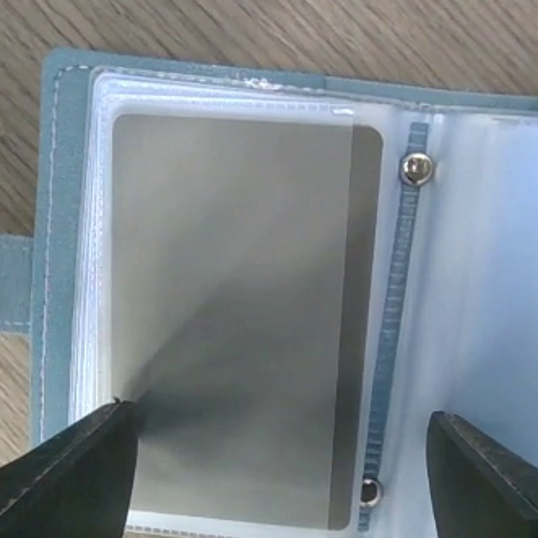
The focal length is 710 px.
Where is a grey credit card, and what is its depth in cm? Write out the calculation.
Location: (242, 197)
Edges: (223, 519), (248, 120)
Apparent size = √((248 − 223)² + (519 − 120)²) = 400 px
Actual size ≈ 8.8 cm
Distance = focal length × actual size / apparent size = 710 × 8.8 / 400 = 15.6 cm
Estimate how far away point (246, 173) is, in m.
0.144
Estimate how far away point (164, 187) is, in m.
0.146
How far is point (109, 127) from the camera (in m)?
0.145
